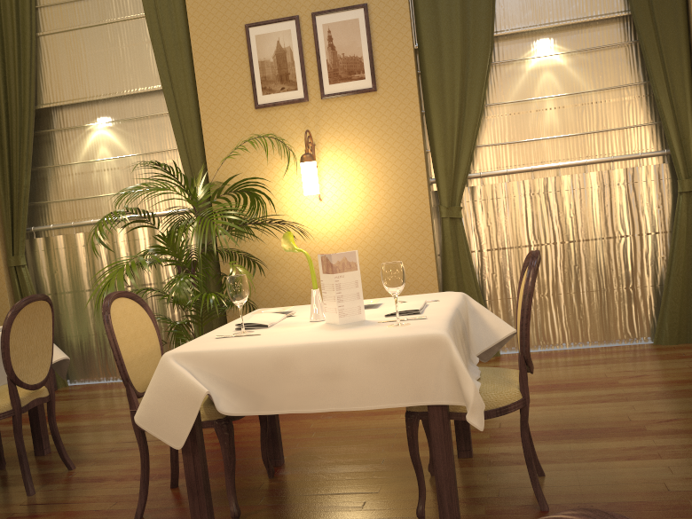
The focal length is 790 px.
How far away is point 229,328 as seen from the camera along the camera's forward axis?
3259 mm

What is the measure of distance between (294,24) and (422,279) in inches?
82.0

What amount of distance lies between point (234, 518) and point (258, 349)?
0.84 meters

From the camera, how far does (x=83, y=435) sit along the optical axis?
480cm

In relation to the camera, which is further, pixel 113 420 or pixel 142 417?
pixel 113 420

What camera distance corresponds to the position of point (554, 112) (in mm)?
5700

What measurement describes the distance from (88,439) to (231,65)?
2.89 metres

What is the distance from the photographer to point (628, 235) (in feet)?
18.5

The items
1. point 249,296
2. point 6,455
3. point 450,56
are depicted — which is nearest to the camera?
point 6,455

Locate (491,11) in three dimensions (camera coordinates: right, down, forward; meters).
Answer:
(1.01, -1.71, 5.52)

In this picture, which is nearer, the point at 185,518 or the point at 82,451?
the point at 185,518

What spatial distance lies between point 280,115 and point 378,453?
9.69 ft

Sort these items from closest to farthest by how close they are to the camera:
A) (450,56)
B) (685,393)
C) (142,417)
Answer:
(142,417) < (685,393) < (450,56)

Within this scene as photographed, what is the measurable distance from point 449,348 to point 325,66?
11.9ft

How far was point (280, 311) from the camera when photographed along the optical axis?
11.4 feet

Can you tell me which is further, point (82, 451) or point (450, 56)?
point (450, 56)

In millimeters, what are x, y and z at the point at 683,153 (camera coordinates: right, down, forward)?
(2285, -719, 5378)

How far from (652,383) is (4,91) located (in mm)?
5233

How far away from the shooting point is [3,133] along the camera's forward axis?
635 cm

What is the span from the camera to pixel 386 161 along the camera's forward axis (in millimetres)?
5738

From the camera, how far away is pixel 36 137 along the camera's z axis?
21.4 feet

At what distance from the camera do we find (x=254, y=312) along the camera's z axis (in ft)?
11.6

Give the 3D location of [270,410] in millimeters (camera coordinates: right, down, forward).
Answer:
(-264, 526, 2724)
